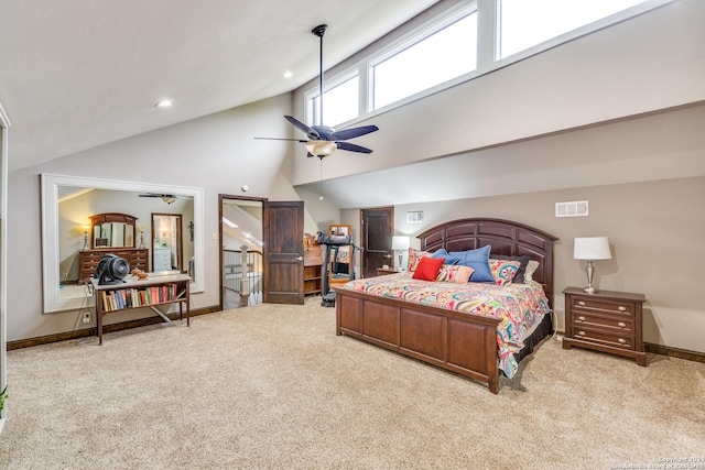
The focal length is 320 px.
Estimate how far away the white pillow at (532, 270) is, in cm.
432.0
